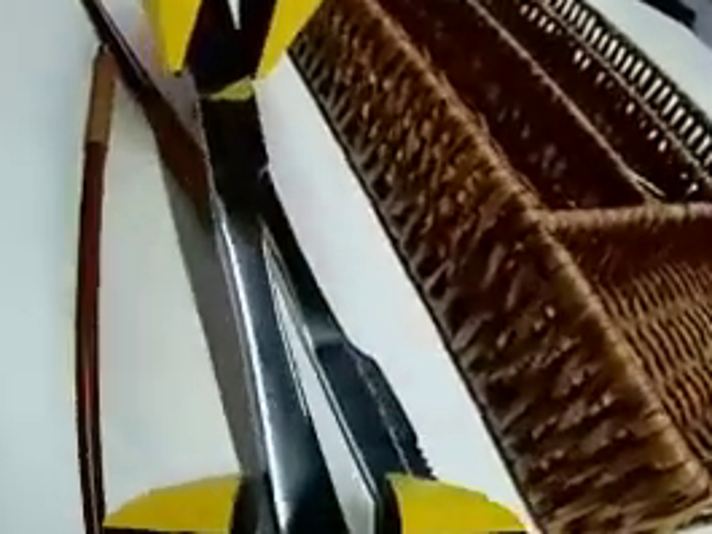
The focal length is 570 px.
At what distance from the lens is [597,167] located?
216mm

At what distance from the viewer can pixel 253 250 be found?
15.6 centimetres

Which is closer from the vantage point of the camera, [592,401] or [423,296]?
[592,401]

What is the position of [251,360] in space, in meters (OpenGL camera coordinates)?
(-0.026, -0.024, -0.140)

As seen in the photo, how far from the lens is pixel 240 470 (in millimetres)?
131

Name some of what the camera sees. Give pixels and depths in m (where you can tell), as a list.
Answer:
- brown chopstick (90, 299): 0.142 m
- utensil (251, 326): 0.144 m
- serrated table knife (358, 377): 0.156 m
- wicker tray (597, 272)

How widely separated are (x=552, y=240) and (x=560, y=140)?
103 mm

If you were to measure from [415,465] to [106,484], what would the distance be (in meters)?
0.078

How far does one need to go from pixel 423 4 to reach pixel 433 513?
0.922ft

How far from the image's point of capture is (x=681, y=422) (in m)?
0.192

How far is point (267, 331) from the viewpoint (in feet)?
0.474

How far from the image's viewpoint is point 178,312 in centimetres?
15.2

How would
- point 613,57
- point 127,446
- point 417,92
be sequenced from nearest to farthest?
1. point 127,446
2. point 417,92
3. point 613,57

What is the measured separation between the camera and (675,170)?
26.3 centimetres

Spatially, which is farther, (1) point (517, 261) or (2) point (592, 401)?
(1) point (517, 261)

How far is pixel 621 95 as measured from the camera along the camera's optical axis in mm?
287

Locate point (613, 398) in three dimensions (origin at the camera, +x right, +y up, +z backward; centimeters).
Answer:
(6.4, -3.3, -12.9)

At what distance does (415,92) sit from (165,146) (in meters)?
0.088
